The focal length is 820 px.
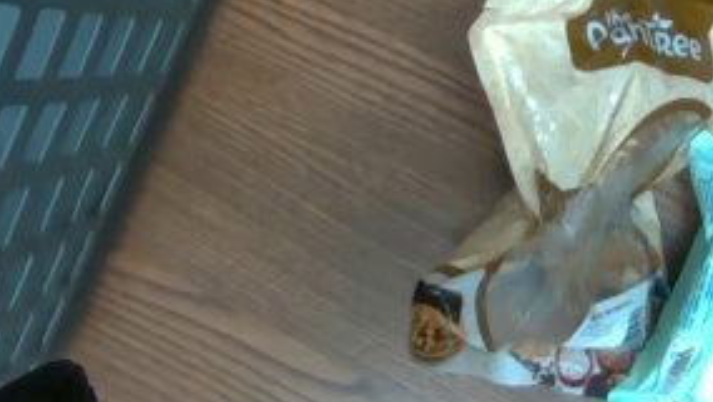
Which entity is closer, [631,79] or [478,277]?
[631,79]

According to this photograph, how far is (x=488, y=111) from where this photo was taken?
389 millimetres

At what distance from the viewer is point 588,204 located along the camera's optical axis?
0.300 m

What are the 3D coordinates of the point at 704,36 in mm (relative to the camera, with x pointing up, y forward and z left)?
(66, 307, -140)

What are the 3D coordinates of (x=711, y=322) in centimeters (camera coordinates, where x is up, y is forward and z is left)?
(-5.0, 31.2, -14.2)

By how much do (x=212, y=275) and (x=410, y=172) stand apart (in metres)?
0.120

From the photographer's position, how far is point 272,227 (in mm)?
434

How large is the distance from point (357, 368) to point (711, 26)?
9.46 inches

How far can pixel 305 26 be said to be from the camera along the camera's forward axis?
0.416 metres

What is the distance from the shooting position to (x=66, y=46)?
307 mm

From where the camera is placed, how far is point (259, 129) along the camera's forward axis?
0.431m

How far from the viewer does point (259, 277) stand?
1.444 ft

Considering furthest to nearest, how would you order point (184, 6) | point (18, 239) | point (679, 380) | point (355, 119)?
1. point (355, 119)
2. point (184, 6)
3. point (18, 239)
4. point (679, 380)

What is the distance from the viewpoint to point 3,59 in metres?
0.280

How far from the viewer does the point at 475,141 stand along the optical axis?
15.45 inches

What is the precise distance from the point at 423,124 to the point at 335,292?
9.7 cm

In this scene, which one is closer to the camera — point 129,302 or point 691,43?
point 691,43

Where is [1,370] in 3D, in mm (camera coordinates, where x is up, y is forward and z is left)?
(-74, 407, 154)

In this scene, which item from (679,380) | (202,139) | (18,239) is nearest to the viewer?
(679,380)

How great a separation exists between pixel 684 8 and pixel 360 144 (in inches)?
6.92

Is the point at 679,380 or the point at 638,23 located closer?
the point at 638,23

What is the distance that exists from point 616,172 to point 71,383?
24.0 centimetres

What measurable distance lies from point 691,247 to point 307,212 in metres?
0.190
